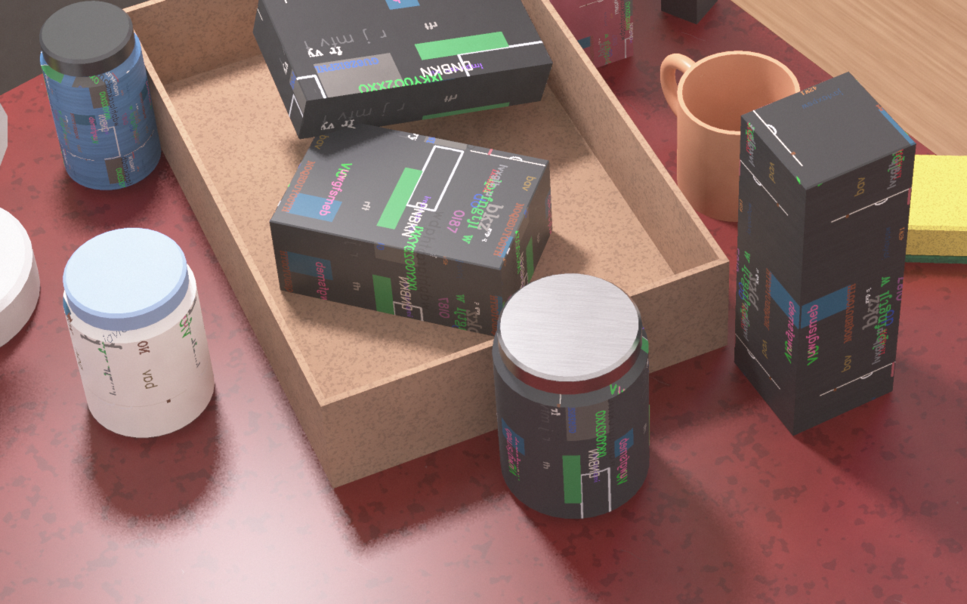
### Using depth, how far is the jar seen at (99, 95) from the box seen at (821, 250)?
0.49 m

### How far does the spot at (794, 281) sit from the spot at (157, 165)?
0.48 m

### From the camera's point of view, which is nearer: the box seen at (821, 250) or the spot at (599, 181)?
the box seen at (821, 250)

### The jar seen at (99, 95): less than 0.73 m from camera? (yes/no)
no

